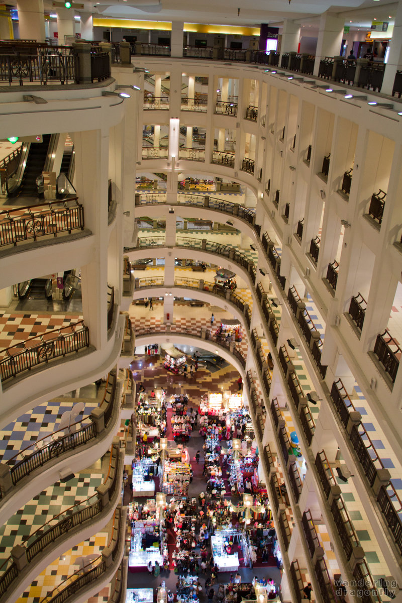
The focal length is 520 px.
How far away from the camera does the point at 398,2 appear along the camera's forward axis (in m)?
9.87

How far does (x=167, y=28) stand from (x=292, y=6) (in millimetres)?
12973

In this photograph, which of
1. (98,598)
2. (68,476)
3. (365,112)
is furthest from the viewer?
(98,598)

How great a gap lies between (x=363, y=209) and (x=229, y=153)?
1598cm

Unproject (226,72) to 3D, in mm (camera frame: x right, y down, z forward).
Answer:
(1089, -9650, 22016)

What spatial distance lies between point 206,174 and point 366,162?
1620cm

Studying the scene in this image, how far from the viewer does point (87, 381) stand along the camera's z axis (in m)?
9.77

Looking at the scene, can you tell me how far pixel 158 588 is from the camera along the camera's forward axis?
16438 mm

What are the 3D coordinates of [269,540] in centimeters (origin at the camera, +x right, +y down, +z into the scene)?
(237, 829, 1811)

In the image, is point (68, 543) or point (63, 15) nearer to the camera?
point (68, 543)

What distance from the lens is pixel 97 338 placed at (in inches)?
382

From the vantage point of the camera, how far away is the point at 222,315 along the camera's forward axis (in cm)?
2844

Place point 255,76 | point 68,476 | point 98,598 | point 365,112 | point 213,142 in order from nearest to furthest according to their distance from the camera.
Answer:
point 365,112 < point 68,476 < point 98,598 < point 255,76 < point 213,142

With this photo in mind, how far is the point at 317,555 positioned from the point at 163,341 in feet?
53.5

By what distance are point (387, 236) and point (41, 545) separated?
8.65 meters

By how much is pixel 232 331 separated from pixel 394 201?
741 inches

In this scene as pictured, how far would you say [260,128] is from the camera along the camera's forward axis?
20.5 m

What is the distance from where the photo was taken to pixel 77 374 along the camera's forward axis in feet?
31.6

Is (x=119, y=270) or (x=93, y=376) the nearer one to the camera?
(x=93, y=376)

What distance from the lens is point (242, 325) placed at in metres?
24.4

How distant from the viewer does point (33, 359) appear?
29.4 feet

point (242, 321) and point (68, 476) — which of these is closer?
point (68, 476)

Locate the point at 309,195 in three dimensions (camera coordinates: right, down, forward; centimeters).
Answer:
(272, -266, 1308)
